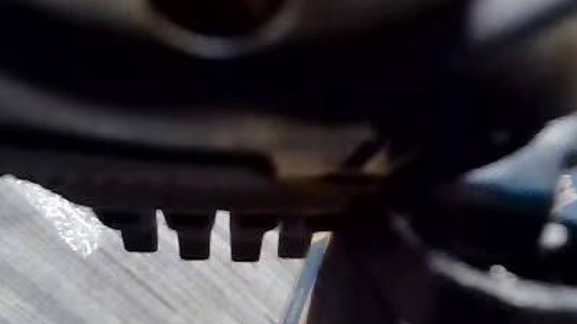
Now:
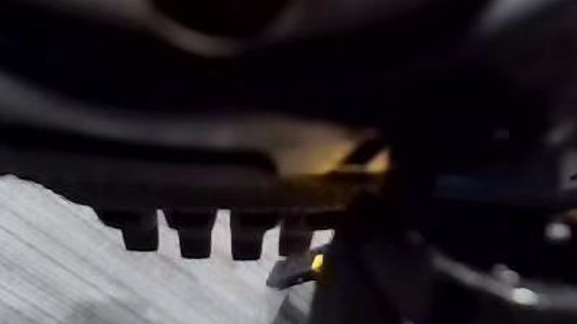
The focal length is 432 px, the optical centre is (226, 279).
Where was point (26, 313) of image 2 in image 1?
out of view
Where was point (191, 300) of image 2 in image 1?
out of view
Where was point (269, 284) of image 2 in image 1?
out of view
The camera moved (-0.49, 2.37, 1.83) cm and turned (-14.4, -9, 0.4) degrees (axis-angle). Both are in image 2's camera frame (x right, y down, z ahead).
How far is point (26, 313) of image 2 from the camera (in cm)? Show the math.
In image 1: out of view, so can't triangulate
Depth ≈ 57.4 cm
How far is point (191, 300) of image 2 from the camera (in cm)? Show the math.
In image 1: out of view, so can't triangulate
Depth ≈ 69.5 cm
